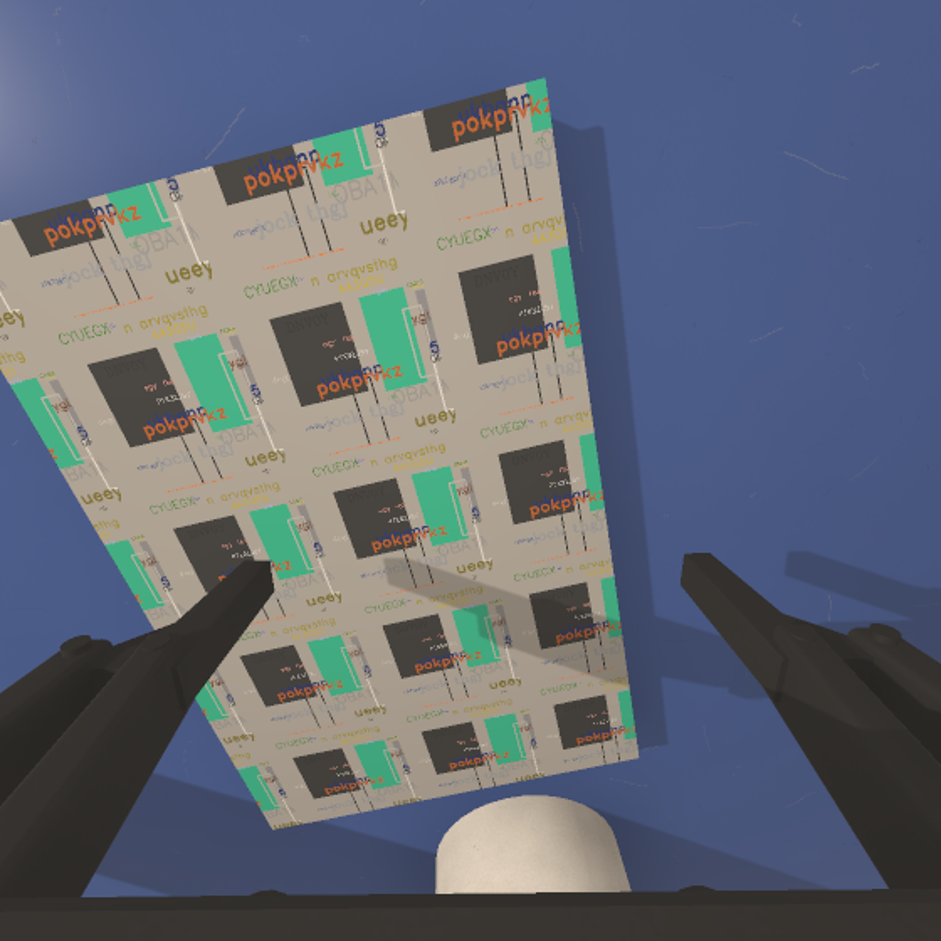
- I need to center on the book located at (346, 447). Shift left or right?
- Left, that's it.
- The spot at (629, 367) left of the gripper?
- nope
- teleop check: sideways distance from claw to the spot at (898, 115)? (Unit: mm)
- Something like 112 mm to the right.
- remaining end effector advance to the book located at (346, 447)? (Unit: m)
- 0.023 m.
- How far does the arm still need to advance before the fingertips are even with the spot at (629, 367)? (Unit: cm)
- 3.8 cm along the approach axis.
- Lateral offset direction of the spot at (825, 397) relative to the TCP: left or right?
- Right, as far as I can tell.
